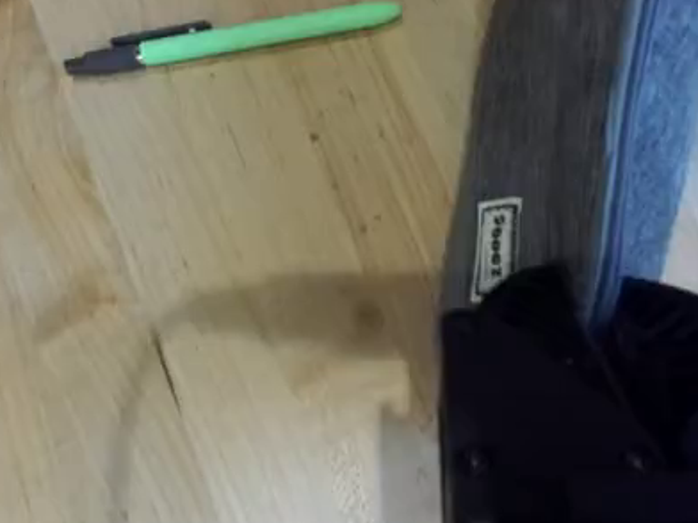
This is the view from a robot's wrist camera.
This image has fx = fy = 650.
depth from camera for the point at x=253, y=468
Round it.
I'd say 27 cm.
How far is the point at x=253, y=468 located from the point at x=415, y=123? Round it.
16 cm
What depth does the camera see the point at x=202, y=404 at? Round it.
Roughly 28 cm from the viewpoint.
Quick one: depth of the point at x=357, y=388? Round it.
Maybe 27 cm.
What is the depth value of the point at x=415, y=123? Round it.
Its depth is about 28 cm.
